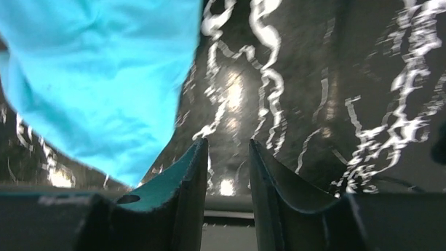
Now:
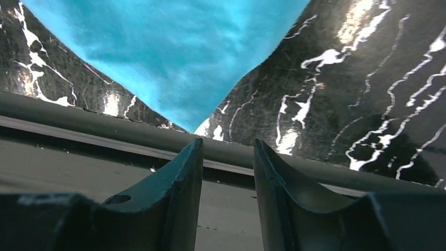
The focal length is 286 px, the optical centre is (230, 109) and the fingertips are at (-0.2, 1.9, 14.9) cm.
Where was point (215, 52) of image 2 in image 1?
[139, 141]
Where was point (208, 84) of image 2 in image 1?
[140, 159]
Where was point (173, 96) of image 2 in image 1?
[121, 169]
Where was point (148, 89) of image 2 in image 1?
[108, 168]
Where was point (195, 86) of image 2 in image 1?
[133, 161]
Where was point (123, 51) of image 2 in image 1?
[91, 149]
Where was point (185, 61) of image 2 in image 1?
[125, 149]
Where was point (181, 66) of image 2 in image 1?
[123, 152]
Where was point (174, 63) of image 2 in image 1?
[119, 151]
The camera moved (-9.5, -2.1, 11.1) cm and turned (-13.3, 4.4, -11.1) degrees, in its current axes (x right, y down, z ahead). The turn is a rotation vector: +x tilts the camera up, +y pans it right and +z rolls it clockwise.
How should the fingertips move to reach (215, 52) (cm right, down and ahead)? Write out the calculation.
In image 1: (139, 141)
Lens distortion: small
With the camera's turn undone = (139, 141) rotated by (13.3, -4.4, 11.1) degrees = (115, 54)
Disparity in x = 115 − 215 = -100 px
Pixels from centre = 115 − 230 = -115 px
Depth = (focal length × move right − pixels from centre × move ahead) / disparity = (286 × (-9.5) − (-115) × 11.1) / (-100) = (-2717 − (-1276.5)) / (-100) = -1440.5 / (-100) = 14.4 cm
Right of the camera = (x − centre x) × depth / focal length = (215 − 230) × 14.4 / 286 = -0.8 cm
Down from the camera = (y − centre y) × depth / focal length = (52 − 109) × 14.4 / 286 = -2.9 cm
From the fingertips = (right, down, depth) − fingertips = (-0.8, -2.9, 14.4) − (-0.2, 1.9, 14.9) = (-0.6, -4.8, -0.5) cm
Between the fingers? no
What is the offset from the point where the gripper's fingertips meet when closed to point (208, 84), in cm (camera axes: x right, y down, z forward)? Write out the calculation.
In image 1: (140, 159)
Lens distortion: small
With the camera's turn undone = (140, 159) rotated by (13.3, -4.4, 11.1) degrees = (114, 72)
Disparity in x = 114 − 208 = -94 px
Pixels from centre = 114 − 230 = -116 px
Depth = (focal length × move right − pixels from centre × move ahead) / disparity = (286 × (-9.5) − (-116) × 11.1) / (-94) = (-2717 − (-1287.6)) / (-94) = -1429.4 / (-94) = 15.2 cm
Right of the camera = (x − centre x) × depth / focal length = (208 − 230) × 15.2 / 286 = -1.2 cm
Down from the camera = (y − centre y) × depth / focal length = (84 − 109) × 15.2 / 286 = -1.3 cm
From the fingertips = (right, down, depth) − fingertips = (-1.2, -1.3, 15.2) − (-0.2, 1.9, 14.9) = (-1.0, -3.2, 0.3) cm
Between the fingers? no
